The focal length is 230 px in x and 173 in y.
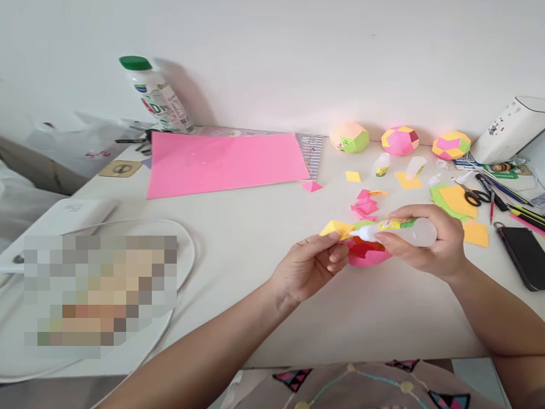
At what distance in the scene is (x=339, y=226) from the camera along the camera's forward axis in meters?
0.289

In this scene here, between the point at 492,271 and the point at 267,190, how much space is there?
1.558ft

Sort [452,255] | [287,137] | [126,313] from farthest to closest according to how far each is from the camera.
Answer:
[287,137], [126,313], [452,255]

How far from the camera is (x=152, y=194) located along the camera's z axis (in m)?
0.563

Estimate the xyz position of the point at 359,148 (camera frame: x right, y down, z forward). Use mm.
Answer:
(195, -177, 520)

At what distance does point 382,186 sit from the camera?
18.61 inches

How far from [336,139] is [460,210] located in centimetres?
35.3

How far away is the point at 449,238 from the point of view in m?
0.175

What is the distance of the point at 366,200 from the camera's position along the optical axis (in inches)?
17.82

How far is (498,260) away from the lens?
1.071ft

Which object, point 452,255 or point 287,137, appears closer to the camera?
point 452,255

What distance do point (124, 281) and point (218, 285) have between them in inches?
5.00

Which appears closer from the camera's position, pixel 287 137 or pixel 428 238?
pixel 428 238

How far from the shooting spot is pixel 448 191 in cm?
43.7

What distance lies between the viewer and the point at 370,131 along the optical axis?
561mm

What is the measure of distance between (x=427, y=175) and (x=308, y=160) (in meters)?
0.291

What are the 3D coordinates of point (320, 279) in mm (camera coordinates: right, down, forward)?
(59, 126, 304)

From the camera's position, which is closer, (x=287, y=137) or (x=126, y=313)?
(x=126, y=313)

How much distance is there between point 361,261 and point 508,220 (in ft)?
1.185

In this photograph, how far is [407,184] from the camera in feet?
1.537

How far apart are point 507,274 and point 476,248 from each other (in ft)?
0.236

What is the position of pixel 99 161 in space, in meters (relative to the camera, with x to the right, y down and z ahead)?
(-0.406, -0.150, 0.789)

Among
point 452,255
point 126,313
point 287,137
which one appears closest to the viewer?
point 452,255
